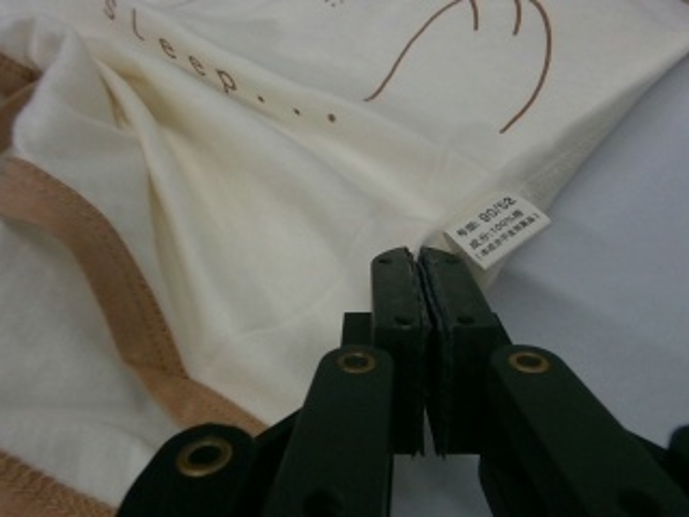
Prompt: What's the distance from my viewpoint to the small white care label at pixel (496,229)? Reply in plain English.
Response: The camera is 9 cm from the small white care label at pixel (496,229).

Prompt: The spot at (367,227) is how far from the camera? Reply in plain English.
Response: It's 11 cm away.

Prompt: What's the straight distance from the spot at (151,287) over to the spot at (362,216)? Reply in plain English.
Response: The distance is about 5 cm.

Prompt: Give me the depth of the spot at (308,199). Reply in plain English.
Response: I'd estimate 12 cm.

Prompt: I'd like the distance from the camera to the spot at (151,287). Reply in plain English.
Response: About 12 cm from the camera.

